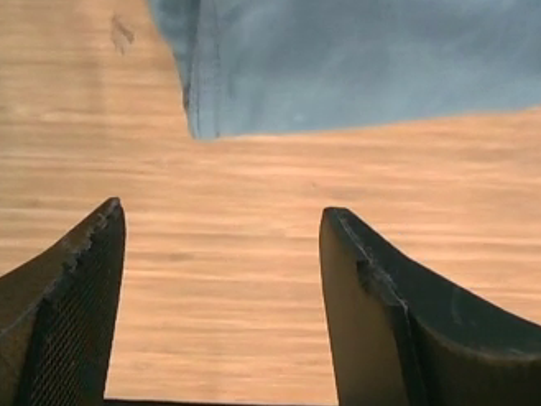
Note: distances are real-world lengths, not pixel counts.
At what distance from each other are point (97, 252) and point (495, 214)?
0.197 metres

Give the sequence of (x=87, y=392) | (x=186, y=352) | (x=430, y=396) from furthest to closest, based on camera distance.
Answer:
1. (x=186, y=352)
2. (x=87, y=392)
3. (x=430, y=396)

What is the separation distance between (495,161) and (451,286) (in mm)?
166

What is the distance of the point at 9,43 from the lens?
213mm

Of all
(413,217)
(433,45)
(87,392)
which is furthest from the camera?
(413,217)

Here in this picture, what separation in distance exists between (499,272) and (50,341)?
24.5 cm

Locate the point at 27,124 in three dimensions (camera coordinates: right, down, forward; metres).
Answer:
(-0.091, -0.029, 0.236)

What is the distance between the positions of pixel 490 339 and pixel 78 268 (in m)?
0.061

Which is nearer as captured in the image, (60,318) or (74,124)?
(60,318)

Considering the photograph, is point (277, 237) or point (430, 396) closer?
point (430, 396)

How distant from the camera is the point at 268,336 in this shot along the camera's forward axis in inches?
12.65

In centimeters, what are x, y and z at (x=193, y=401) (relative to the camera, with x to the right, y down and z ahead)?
(-4.2, 10.7, 36.0)

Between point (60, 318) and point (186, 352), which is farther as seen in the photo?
point (186, 352)

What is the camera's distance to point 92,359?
110 mm

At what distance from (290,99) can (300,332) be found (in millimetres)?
139

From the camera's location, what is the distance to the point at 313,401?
36.0 cm

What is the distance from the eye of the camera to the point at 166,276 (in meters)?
0.293

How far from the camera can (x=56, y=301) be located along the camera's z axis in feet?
0.290

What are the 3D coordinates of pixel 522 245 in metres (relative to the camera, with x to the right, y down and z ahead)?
(0.106, 0.018, 0.281)

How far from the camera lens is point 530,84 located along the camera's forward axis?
8.51 inches

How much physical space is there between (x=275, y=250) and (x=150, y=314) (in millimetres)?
73

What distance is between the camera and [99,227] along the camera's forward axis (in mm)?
122

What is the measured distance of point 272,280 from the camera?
29.4 centimetres
